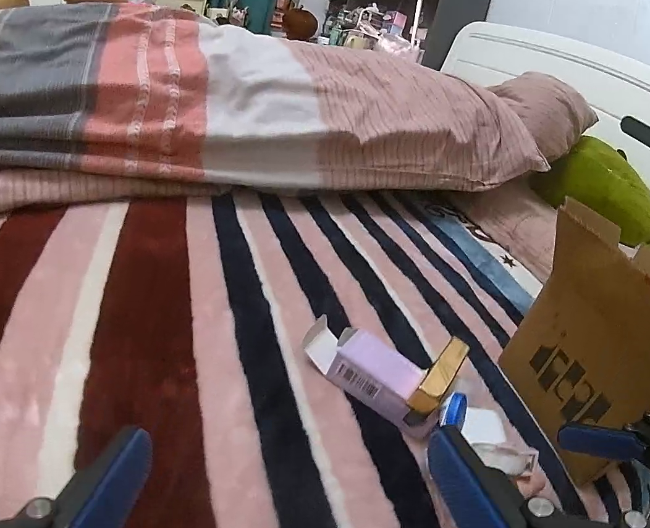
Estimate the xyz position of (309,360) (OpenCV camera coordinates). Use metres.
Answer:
(-0.011, 0.071, 0.275)

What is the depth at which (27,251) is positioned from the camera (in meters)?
0.284

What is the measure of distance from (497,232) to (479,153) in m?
0.146

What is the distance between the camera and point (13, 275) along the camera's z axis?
249 millimetres

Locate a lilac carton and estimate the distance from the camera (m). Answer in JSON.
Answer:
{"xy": [368, 371], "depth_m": 0.248}

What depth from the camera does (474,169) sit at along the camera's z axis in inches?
24.71

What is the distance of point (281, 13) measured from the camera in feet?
7.855

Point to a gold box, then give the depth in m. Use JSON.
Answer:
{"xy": [443, 377], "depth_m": 0.240}

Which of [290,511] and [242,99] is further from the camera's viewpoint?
[242,99]

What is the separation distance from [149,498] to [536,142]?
0.790m

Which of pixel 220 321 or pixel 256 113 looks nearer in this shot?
pixel 220 321

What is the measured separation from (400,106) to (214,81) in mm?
289

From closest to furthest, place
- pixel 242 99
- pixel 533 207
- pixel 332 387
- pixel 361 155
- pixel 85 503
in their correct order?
pixel 85 503, pixel 332 387, pixel 242 99, pixel 361 155, pixel 533 207

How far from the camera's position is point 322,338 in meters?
0.282

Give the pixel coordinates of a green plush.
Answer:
(606, 189)

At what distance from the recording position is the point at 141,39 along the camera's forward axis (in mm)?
460

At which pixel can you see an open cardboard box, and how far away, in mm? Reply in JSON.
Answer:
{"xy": [606, 345], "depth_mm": 227}

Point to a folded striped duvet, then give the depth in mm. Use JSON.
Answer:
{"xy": [180, 105], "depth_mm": 441}

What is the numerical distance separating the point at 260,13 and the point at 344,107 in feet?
7.859

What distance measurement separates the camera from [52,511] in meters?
0.053

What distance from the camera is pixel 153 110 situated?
0.418m

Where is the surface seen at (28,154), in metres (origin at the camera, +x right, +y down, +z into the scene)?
(-0.338, -0.147, 0.332)
